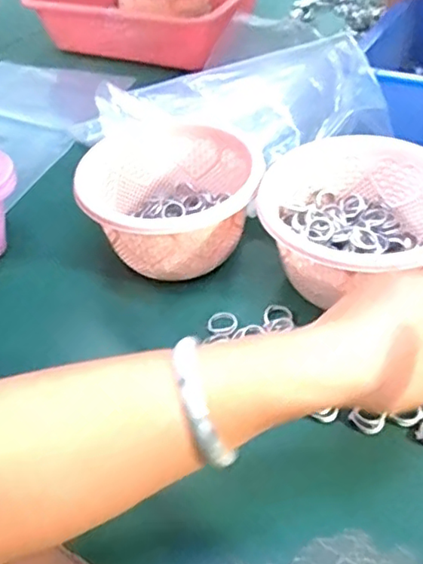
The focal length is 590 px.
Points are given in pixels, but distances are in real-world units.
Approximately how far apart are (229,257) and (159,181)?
10.5 centimetres

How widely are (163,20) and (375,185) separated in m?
0.412

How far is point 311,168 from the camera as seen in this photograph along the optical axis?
488mm

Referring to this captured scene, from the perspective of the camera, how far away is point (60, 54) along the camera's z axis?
85.3cm

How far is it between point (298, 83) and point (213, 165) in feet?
0.483

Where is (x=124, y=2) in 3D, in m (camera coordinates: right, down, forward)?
(-0.119, -0.381, 0.798)

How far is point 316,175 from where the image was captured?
492 millimetres

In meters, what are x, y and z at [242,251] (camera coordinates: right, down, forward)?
(0.027, -0.027, 0.517)

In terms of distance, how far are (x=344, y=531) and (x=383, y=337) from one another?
5.09 inches

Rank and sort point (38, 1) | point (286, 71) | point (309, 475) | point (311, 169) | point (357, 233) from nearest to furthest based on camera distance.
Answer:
point (309, 475)
point (357, 233)
point (311, 169)
point (286, 71)
point (38, 1)

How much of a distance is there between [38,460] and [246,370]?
10.6 centimetres

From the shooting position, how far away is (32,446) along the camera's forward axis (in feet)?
0.882

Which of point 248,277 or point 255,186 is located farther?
point 248,277

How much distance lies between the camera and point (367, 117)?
55.9 centimetres

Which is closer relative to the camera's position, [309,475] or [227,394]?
[227,394]

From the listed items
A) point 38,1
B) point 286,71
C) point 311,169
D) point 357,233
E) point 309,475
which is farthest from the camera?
point 38,1

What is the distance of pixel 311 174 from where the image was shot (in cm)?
49.1

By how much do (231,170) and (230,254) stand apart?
7.7 centimetres

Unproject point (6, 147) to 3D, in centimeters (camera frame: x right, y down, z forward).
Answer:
(-23.3, -15.4, 66.4)

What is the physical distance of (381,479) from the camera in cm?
36.6

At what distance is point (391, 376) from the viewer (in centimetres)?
28.8

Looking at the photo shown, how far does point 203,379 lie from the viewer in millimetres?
286

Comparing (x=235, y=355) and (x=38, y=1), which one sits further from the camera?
(x=38, y=1)
